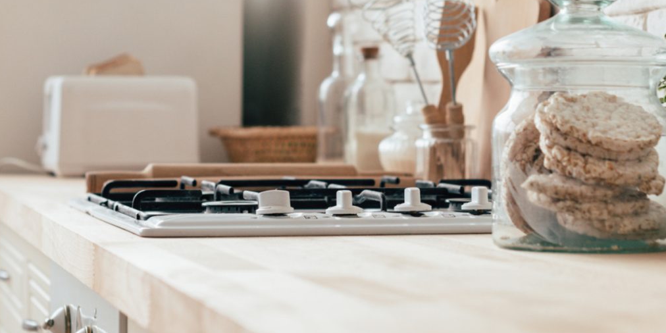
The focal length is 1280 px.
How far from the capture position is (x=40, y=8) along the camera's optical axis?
271cm

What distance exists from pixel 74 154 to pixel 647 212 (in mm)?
1482

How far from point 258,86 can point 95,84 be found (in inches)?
30.3

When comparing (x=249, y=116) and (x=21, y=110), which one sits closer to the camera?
(x=21, y=110)

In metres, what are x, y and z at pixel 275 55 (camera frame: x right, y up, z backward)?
(-0.14, 0.27, -3.11)

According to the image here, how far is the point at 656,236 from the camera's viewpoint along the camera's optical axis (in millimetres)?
1199

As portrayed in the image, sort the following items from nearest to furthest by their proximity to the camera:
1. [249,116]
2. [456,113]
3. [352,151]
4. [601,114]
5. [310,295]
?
1. [310,295]
2. [601,114]
3. [456,113]
4. [352,151]
5. [249,116]

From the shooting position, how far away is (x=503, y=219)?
1.24 meters

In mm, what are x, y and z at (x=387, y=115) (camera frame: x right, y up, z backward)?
(101, 95, -2394)

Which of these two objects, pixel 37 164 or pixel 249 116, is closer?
pixel 37 164

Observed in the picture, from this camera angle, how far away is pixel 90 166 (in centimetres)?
246

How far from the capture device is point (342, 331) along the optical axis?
0.73 meters

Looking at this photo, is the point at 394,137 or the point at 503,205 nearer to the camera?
the point at 503,205

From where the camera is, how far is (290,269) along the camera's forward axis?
1.03 metres

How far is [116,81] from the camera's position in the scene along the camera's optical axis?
2.52m

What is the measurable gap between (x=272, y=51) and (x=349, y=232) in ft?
5.95

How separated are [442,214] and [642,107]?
0.32 m

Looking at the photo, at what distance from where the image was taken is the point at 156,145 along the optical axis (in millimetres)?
2529

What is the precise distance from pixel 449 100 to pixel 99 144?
0.74 metres

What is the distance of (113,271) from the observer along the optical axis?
1165 mm

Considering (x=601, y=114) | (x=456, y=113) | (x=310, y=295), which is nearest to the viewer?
(x=310, y=295)

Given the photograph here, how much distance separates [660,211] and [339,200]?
0.38 m

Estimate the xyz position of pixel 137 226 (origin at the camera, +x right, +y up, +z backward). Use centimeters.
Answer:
(-21, -6, -136)
